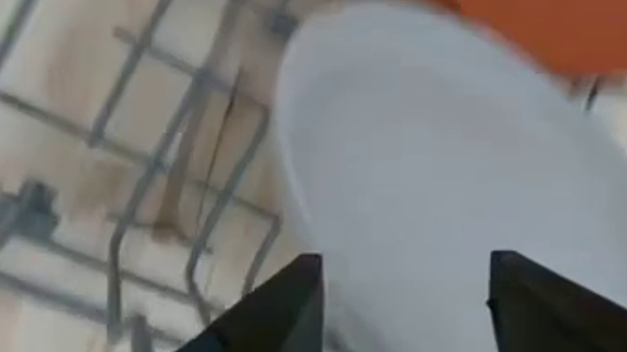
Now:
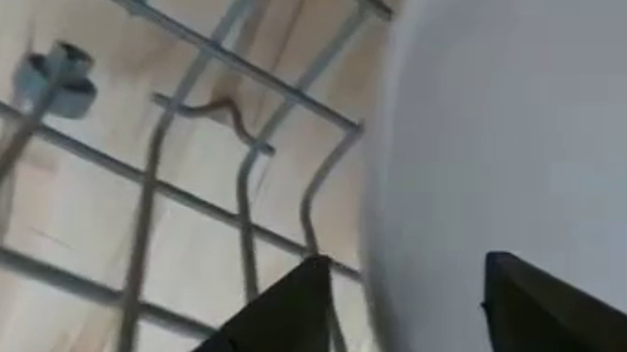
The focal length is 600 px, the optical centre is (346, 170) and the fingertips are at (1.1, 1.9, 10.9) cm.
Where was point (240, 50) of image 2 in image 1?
[179, 164]
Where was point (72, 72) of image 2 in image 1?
[40, 199]
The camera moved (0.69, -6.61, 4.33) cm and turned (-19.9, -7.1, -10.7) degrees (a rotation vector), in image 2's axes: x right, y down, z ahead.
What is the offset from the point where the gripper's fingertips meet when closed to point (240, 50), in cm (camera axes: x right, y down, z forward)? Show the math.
Same point in image 1: (179, 164)
Lens distortion: small
Corrected for the turn = (179, 164) rotated by (19.9, 7.1, 10.7) degrees = (272, -76)
Parallax in y = -76 - 50 = -126 px
Pixels from centre = -76 - 170 = -246 px
Depth = (focal length * move down - pixels from centre * move ahead) / parallax = (600 * (-6.61) - (-246) * 4.33) / (-126) = (-3966 - (-1065.18)) / (-126) = -2900.82 / (-126) = 23.0 cm
Right of the camera = (x - centre x) * depth / focal length = (240 - 346) * 23.0 / 600 = -4.1 cm
Down from the camera = (y - centre y) * depth / focal length = (50 - 170) * 23.0 / 600 = -4.6 cm
Offset = (right, down, depth) - fingertips = (-4.1, -4.6, 23.0) - (1.1, 1.9, 10.9) = (-5.2, -6.5, 12.1) cm
Would the fingertips close on that exact spot? no
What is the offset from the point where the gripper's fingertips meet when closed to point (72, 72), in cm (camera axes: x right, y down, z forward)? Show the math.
Same point in image 1: (40, 199)
Lens distortion: small
Corrected for the turn = (40, 199) rotated by (19.9, 7.1, 10.7) degrees = (133, -62)
Parallax in y = -62 - 72 = -134 px
Pixels from centre = -62 - 170 = -232 px
Depth = (focal length * move down - pixels from centre * move ahead) / parallax = (600 * (-6.61) - (-232) * 4.33) / (-134) = (-3966 - (-1004.56)) / (-134) = -2961.44 / (-134) = 22.1 cm
Right of the camera = (x - centre x) * depth / focal length = (72 - 346) * 22.1 / 600 = -10.1 cm
Down from the camera = (y - centre y) * depth / focal length = (72 - 170) * 22.1 / 600 = -3.6 cm
Offset = (right, down, depth) - fingertips = (-10.1, -3.6, 22.1) - (1.1, 1.9, 10.9) = (-11.2, -5.5, 11.2) cm
Would the fingertips close on that exact spot? no
